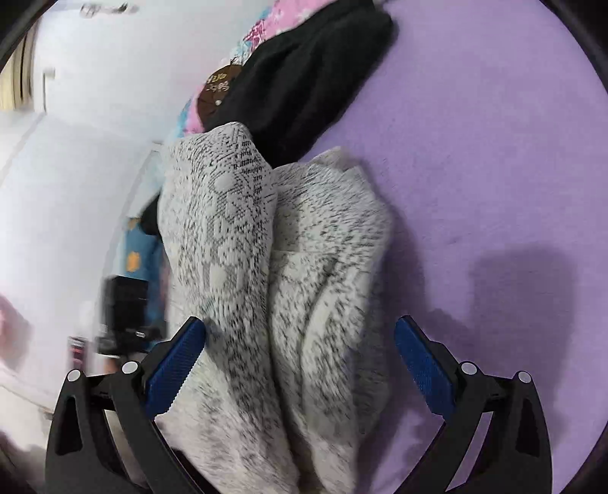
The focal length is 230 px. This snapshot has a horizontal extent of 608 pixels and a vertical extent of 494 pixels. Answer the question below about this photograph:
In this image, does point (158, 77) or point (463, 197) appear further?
point (158, 77)

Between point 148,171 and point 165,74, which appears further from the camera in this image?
point 148,171

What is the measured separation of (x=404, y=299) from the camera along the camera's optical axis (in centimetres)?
15.5

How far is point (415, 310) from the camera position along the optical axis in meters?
0.146

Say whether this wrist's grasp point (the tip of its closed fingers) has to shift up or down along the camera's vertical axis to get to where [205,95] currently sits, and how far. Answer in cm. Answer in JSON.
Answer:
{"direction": "up", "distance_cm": 55.1}

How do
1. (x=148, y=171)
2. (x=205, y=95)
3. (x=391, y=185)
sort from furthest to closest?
(x=148, y=171) > (x=205, y=95) > (x=391, y=185)

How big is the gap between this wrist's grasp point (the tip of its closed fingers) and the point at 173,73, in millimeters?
1325

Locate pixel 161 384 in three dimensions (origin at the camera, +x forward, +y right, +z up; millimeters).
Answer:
(68, -51, -49)

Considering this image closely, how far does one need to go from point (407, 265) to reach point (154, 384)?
0.169m

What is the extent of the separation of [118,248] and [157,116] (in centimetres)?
79.1

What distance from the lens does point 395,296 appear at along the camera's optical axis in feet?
0.530

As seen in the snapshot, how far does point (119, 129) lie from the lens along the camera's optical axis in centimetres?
104.3

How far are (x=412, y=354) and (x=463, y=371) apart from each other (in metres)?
0.033

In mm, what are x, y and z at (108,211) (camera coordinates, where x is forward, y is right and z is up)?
(975, -1050, 245)

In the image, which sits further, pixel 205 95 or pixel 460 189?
pixel 205 95

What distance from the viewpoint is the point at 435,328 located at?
5.11 inches

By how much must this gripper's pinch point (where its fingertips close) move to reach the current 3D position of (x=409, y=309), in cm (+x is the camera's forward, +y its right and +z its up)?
(2.1, 7.7, -0.2)

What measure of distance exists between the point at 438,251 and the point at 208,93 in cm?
77.3

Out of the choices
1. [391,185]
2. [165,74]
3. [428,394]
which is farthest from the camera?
[165,74]

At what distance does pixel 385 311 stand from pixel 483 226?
96 mm

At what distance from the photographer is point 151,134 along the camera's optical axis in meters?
1.142

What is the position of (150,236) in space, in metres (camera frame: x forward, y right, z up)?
(0.767, -0.560, 0.070)

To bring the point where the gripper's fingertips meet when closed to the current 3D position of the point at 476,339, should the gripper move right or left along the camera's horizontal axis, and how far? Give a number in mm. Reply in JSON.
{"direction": "right", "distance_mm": 107}

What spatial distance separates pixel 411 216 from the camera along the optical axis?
0.557 ft

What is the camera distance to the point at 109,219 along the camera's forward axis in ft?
3.179

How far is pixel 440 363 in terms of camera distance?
74 mm

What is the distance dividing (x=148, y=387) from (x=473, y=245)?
0.191m
